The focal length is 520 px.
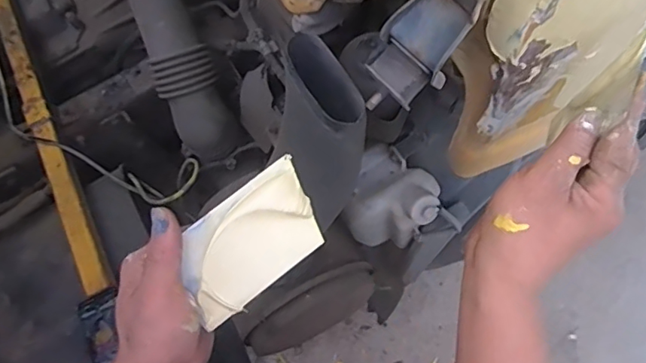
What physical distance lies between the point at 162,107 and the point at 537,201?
897mm

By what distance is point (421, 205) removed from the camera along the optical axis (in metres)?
0.754

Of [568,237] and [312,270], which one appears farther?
[312,270]

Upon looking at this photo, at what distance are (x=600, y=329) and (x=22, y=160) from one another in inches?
57.71

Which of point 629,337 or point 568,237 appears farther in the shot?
point 629,337

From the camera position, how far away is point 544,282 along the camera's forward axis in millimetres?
362

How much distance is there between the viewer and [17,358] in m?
0.920

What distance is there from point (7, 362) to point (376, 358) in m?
0.906

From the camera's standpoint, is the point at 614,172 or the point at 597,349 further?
the point at 597,349

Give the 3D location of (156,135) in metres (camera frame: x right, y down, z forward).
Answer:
(-0.368, -0.103, 1.161)

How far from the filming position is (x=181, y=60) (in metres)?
0.924

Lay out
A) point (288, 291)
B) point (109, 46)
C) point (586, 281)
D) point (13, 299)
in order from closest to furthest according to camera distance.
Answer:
point (288, 291)
point (13, 299)
point (109, 46)
point (586, 281)

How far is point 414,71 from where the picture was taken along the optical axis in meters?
0.391

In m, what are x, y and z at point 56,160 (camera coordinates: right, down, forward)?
(-0.488, -0.039, 0.961)

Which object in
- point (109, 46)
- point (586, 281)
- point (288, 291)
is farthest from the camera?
point (586, 281)

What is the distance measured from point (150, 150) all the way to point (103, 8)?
370 millimetres

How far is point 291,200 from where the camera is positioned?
0.409 meters

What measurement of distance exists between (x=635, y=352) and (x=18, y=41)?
1.652m

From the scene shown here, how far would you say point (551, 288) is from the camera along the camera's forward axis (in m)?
1.473

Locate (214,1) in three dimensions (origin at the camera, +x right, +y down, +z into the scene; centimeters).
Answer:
(-22.1, -36.4, 106.3)

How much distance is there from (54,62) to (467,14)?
118.5 centimetres

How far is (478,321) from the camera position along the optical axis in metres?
0.379

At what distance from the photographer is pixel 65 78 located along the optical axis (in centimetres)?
127.0
